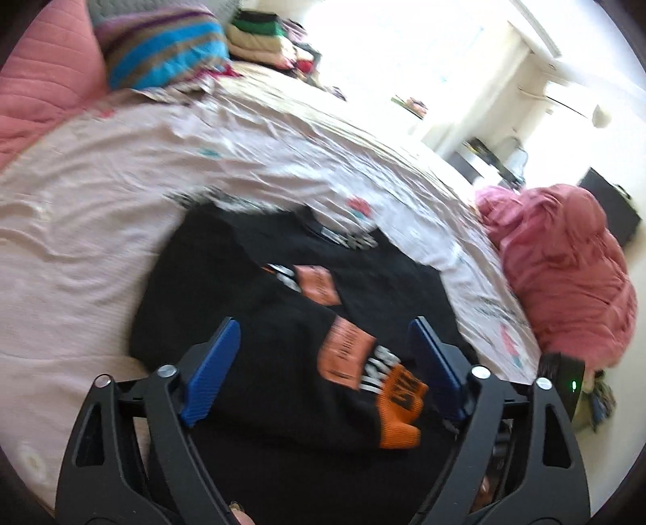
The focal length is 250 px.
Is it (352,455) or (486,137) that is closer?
(352,455)

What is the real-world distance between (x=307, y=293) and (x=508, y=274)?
30.78 inches

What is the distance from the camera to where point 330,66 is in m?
2.107

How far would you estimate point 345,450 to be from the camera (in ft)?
0.511

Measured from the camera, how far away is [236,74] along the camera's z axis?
0.850 metres

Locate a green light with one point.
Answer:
[574, 385]

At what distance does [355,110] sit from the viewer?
1383mm

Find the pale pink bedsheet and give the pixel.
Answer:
(80,226)

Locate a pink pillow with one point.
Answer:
[45, 80]

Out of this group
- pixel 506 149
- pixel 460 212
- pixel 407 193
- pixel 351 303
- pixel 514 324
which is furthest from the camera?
pixel 506 149

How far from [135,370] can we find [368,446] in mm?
197

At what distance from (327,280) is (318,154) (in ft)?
1.211

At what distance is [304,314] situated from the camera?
0.216 metres

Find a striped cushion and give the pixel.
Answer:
(165, 44)

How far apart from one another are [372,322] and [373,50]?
116.19 inches

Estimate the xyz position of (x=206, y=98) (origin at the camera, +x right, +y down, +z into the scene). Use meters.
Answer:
(-0.298, -0.407, 0.489)

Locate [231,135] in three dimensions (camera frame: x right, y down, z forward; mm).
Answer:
(-182, -242, 429)

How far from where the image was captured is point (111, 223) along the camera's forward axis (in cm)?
19.6

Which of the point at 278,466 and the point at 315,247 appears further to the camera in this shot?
the point at 315,247

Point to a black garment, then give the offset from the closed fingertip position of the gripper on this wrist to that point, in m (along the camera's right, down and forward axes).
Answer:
[282,290], offset (-0.036, -0.004, 0.093)

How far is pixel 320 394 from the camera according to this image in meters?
0.177

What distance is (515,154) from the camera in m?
2.343
